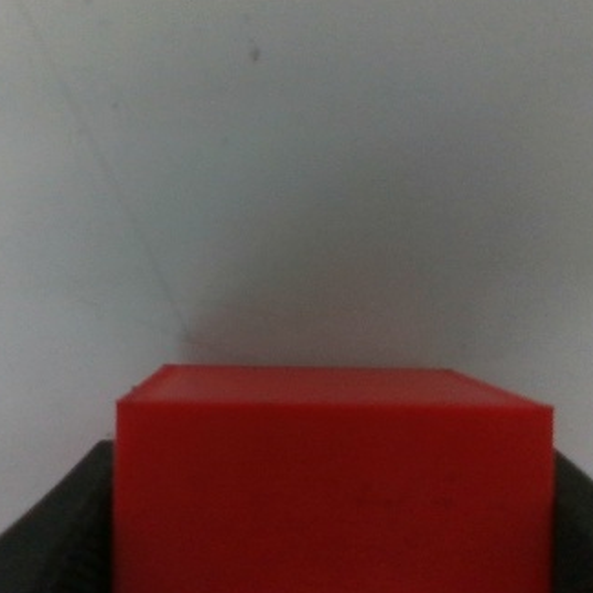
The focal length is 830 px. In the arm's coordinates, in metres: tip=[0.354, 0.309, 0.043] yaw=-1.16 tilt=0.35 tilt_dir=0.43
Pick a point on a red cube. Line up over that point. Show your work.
Red cube: at (328, 498)
Where the gripper would land: (315, 513)
Gap right in the picture ≈ 0.001 m
Gap up in the picture ≈ 0.006 m
Picture right, in the arm's axes = (cos(yaw), sin(yaw)) = (cos(-1.16), sin(-1.16)) = (0.399, -0.917)
Picture up, in the arm's axes = (-sin(yaw), cos(yaw)) = (0.917, 0.399)
Move = gap right × picture right + gap up × picture up = 0.001 × (0.399, -0.917) + 0.006 × (0.917, 0.399) = (0.006, 0.001) m
New position = tip + move = (0.354, 0.309) + (0.006, 0.001) = (0.360, 0.310) m
Length of the move = √(0.006² + 0.001²) = 0.006 m
Already lined up (within 0.02 m)? 0.006 < 0.02, so yes
